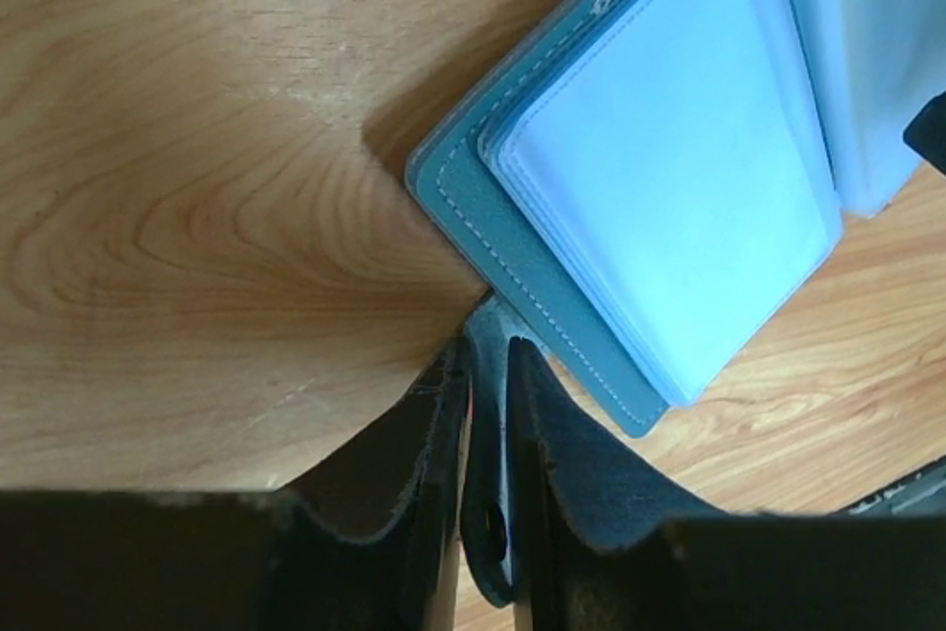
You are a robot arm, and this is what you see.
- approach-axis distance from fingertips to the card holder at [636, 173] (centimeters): 2
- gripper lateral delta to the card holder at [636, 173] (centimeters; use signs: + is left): -3
